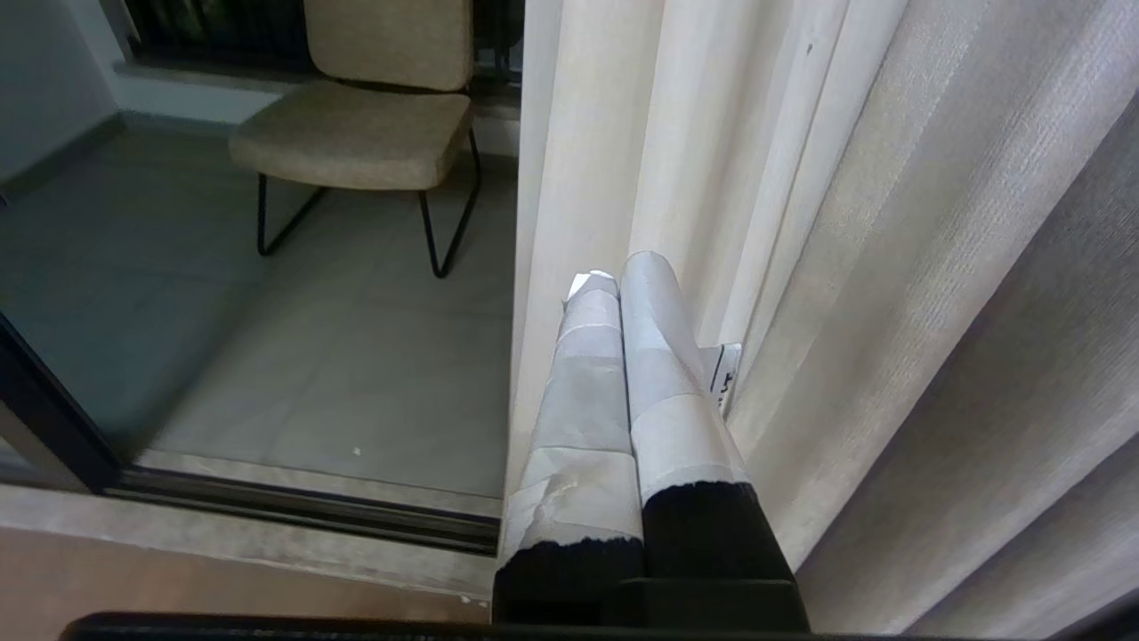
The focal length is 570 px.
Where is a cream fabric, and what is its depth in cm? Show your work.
Location: (381, 41)
Opposite edges: (309, 45), (472, 45)
Apparent size = 472 - 309 = 163 px
Actual size ≈ 53.8 cm
Distance = focal length × actual size / apparent size = 570 × 53.8 / 163 = 188.1 cm
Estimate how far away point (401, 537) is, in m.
1.20
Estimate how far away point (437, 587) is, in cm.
112.9
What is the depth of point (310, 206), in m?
2.01
